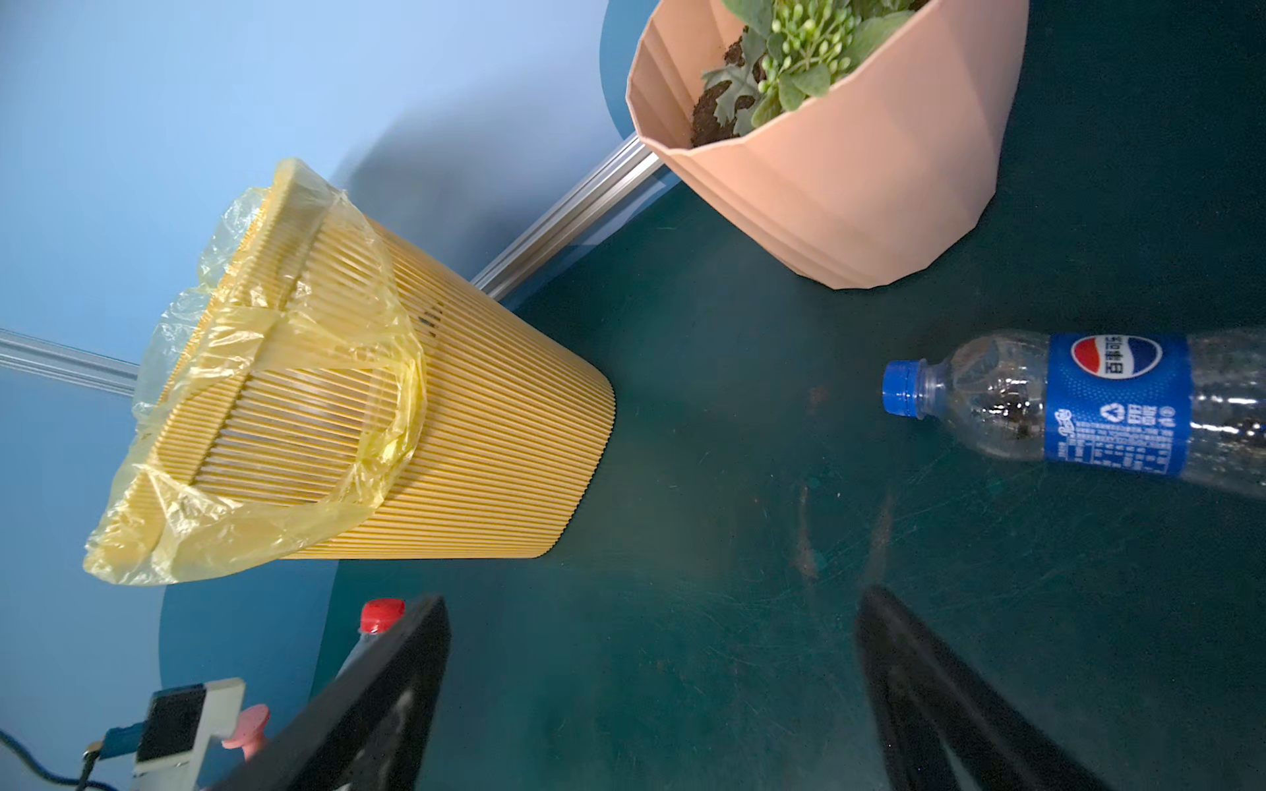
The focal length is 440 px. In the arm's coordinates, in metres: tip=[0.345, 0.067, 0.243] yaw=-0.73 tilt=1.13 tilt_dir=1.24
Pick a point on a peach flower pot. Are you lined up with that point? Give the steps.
Peach flower pot: at (859, 182)
Where the gripper would land if it went straight down: (890, 621)
Offset right in the picture: about 0.061 m (as if seen from straight overhead; perspective puts the point's pixel left of the landing spot)
Offset up in the picture: about 0.174 m
Picture right, in the arm's axes = (cos(yaw), sin(yaw)) = (cos(-0.73), sin(-0.73)) = (0.745, -0.667)
Picture up, in the arm's axes = (-sin(yaw), cos(yaw)) = (0.667, 0.745)
Move = offset right * picture right + offset up * picture up = 0.061 * (0.745, -0.667) + 0.174 * (0.667, 0.745) = (0.162, 0.089) m
Goal = tip + move = (0.345, 0.067) + (0.162, 0.089) = (0.507, 0.156) m
Length of the move = sqrt(0.162^2 + 0.089^2) = 0.185 m
Lined up (within 0.02 m)? 0.185 >= 0.02, so no
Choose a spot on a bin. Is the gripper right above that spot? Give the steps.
Bin: at (366, 418)
Where the gripper would land if it went straight down: (890, 621)
Offset right in the picture: about -0.215 m
Offset up in the picture: about 0.103 m
Picture right, in the arm's axes = (cos(yaw), sin(yaw)) = (cos(-0.73), sin(-0.73)) = (0.745, -0.667)
Picture up, in the arm's axes = (-sin(yaw), cos(yaw)) = (0.667, 0.745)
Move = offset right * picture right + offset up * picture up = -0.215 * (0.745, -0.667) + 0.103 * (0.667, 0.745) = (-0.091, 0.220) m
Goal = tip + move = (0.345, 0.067) + (-0.091, 0.220) = (0.254, 0.287) m
Length of the move = sqrt((-0.091)^2 + 0.220^2) = 0.238 m
Lined up (within 0.02 m)? 0.238 >= 0.02, so no
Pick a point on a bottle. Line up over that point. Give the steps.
Bottle: at (1123, 402)
Where the gripper would land if it went straight down: (890, 621)
Offset right in the picture: about 0.119 m
Offset up in the picture: about 0.071 m
Picture right, in the arm's axes = (cos(yaw), sin(yaw)) = (cos(-0.73), sin(-0.73)) = (0.745, -0.667)
Picture up, in the arm's axes = (-sin(yaw), cos(yaw)) = (0.667, 0.745)
Move = offset right * picture right + offset up * picture up = 0.119 * (0.745, -0.667) + 0.071 * (0.667, 0.745) = (0.136, -0.026) m
Goal = tip + move = (0.345, 0.067) + (0.136, -0.026) = (0.481, 0.041) m
Length of the move = sqrt(0.136^2 + (-0.026)^2) = 0.138 m
Lined up already (within 0.02 m)? 0.138 >= 0.02, so no
